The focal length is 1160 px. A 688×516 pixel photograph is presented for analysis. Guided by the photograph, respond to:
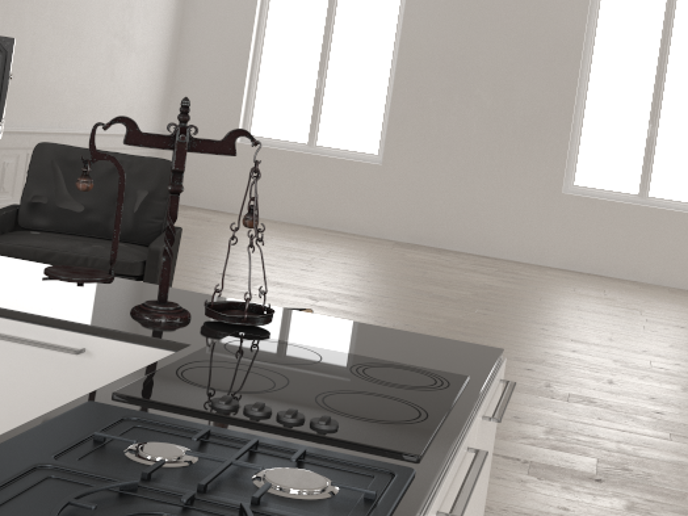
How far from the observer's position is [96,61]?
1159 centimetres

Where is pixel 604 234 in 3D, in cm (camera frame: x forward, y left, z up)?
(1270, -285, 26)

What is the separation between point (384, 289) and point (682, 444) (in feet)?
12.8

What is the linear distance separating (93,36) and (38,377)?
949 centimetres

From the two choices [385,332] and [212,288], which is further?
[212,288]

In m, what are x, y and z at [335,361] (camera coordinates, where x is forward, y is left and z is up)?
(2.36, 0.02, -0.20)

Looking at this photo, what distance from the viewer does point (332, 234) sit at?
1292 centimetres

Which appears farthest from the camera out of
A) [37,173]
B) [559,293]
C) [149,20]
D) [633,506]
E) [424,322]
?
[149,20]

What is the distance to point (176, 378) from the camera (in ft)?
6.73

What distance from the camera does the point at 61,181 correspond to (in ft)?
21.3

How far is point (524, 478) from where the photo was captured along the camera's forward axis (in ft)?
16.1

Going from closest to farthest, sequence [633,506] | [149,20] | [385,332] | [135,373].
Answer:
[135,373]
[385,332]
[633,506]
[149,20]

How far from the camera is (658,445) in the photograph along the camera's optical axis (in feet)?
18.9

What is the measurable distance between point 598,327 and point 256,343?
7.02m

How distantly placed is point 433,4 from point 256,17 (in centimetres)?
211

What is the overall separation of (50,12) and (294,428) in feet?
30.7

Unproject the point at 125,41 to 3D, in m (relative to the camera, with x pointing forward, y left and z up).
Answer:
(12.16, 2.32, 2.29)

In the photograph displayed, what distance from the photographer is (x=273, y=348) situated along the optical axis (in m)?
2.40

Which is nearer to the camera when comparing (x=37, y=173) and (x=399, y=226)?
(x=37, y=173)

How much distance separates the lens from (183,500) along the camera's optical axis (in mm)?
1461

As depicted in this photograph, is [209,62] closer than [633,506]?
No

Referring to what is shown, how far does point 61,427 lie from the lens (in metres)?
1.70

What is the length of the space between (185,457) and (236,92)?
12.1 metres
